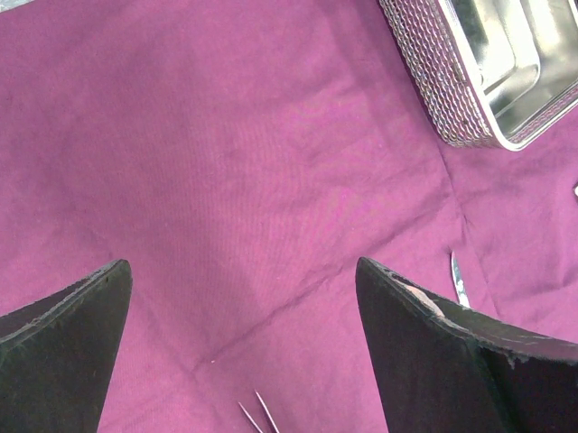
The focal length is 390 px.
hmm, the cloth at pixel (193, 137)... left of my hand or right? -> left
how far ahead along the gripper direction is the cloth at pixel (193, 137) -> about 16.7 cm
